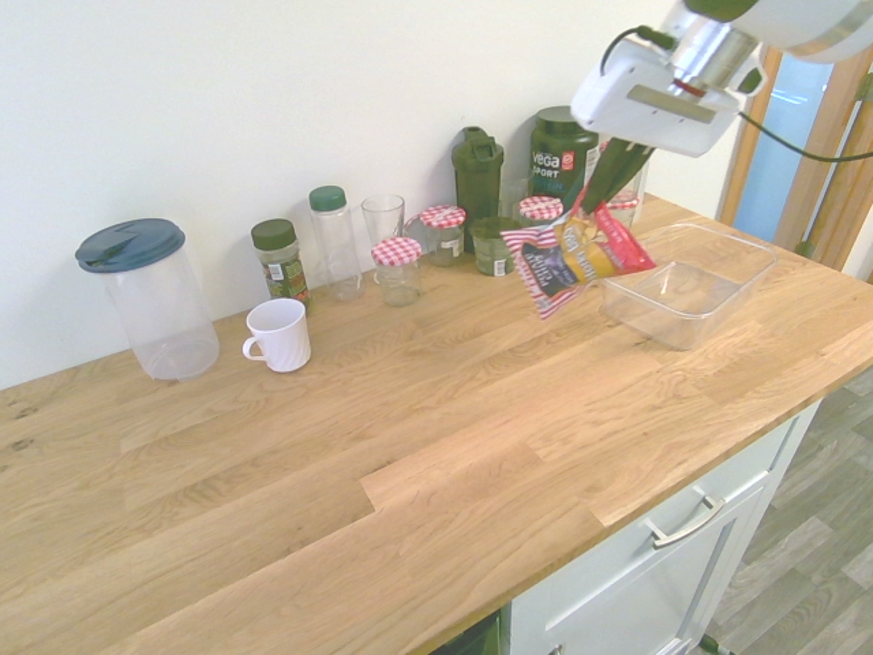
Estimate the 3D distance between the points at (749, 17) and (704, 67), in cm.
11.4
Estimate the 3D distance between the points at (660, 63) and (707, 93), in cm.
8.1
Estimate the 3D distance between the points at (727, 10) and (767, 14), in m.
0.03
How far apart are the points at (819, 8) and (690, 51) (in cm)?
12.3
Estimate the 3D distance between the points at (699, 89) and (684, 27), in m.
0.06
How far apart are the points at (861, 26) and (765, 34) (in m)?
0.06
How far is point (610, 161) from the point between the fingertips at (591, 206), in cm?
6.4
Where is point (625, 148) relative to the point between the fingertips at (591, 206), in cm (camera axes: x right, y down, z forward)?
1.6, -4.7, -7.1
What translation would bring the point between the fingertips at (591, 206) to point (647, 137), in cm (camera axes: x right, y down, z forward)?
3.5, -5.5, -8.1
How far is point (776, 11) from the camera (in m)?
0.38
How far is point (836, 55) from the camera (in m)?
0.42
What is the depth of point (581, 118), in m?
0.53
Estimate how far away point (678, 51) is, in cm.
49.8
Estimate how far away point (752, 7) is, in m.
0.38
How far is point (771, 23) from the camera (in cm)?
39.0
